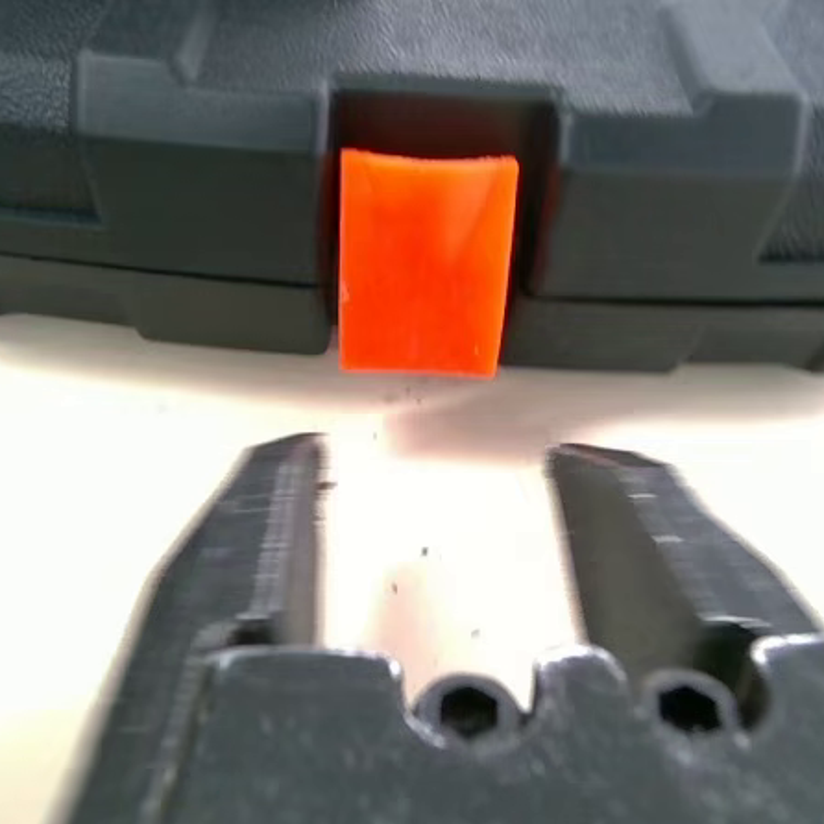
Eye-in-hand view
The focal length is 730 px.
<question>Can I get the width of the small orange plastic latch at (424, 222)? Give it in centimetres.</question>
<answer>Around 2.7 centimetres across.</answer>
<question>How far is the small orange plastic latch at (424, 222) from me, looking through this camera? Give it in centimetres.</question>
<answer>Approximately 11.4 centimetres.</answer>
